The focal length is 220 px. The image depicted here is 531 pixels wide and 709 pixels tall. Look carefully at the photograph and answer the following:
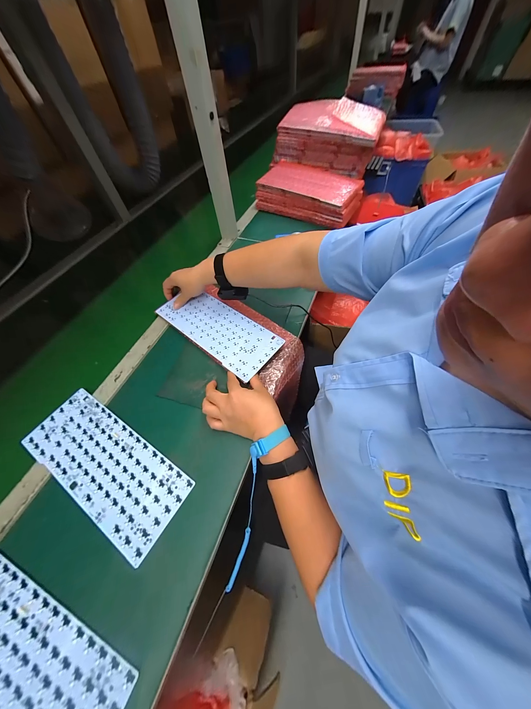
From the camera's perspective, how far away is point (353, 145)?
0.70 m

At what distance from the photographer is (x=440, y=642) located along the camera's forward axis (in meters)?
0.12

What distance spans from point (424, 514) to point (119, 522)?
394mm

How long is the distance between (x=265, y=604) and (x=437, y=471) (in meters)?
0.77

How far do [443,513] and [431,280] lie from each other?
0.20 m

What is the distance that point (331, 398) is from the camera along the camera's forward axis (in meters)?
0.28

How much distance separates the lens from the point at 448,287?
187 millimetres

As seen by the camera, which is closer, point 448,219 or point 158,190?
point 448,219

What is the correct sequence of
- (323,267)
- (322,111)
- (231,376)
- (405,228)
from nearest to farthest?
(405,228), (323,267), (231,376), (322,111)

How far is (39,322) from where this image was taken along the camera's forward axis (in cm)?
73.0

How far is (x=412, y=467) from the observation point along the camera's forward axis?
17.5 cm

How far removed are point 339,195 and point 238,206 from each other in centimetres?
39.5

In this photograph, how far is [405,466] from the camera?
179 mm

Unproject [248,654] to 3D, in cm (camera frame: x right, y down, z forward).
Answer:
(-4.0, 68.5, 51.0)

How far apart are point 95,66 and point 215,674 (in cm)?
182.3

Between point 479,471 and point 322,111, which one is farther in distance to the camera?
point 322,111

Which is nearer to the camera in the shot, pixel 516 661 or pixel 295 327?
pixel 516 661

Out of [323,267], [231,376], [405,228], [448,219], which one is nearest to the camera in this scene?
[448,219]

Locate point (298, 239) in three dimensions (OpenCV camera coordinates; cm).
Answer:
(5.9, -20.4, 39.6)

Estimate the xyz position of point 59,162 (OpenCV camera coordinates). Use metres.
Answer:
(-0.821, -0.762, 0.888)

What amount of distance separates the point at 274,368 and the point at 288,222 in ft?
1.86

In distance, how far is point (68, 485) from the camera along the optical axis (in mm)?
361

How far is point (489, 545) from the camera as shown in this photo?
0.428ft
